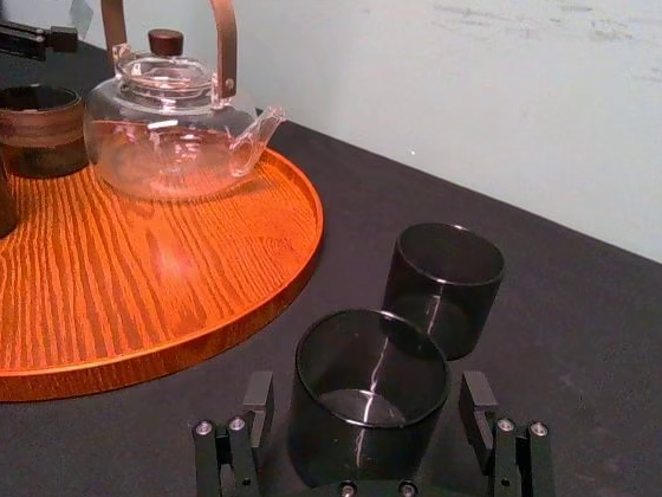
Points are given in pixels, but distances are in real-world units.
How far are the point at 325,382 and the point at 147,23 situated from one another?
69.3 cm

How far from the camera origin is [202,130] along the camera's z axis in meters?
0.36

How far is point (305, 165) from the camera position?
0.49 metres

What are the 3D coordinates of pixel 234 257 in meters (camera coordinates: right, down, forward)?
(-0.069, 0.006, 0.336)

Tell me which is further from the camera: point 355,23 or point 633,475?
point 355,23

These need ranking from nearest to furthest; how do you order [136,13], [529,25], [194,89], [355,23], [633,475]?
[633,475] → [194,89] → [529,25] → [355,23] → [136,13]

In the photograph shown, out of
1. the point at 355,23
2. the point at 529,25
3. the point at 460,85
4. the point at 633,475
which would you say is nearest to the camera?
the point at 633,475

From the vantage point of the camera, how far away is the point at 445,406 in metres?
0.25

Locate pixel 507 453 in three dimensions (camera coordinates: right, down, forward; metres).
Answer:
(0.056, 0.065, 0.144)

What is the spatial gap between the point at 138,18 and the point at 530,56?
0.59 m

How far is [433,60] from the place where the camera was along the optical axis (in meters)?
0.46

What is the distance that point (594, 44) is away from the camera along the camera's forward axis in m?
0.37

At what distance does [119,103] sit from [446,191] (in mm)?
306

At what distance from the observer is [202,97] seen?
1.201 ft

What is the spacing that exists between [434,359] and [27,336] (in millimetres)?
217

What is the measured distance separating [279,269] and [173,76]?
175 millimetres

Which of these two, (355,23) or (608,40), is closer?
(608,40)

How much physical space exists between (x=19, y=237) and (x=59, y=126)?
0.10 metres

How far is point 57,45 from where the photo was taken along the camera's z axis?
37.8 cm

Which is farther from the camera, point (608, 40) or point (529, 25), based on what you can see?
point (529, 25)

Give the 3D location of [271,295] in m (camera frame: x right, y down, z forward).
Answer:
(-0.036, 0.028, 0.284)

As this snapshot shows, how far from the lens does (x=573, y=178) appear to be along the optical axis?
424 millimetres

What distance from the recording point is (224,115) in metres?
0.37
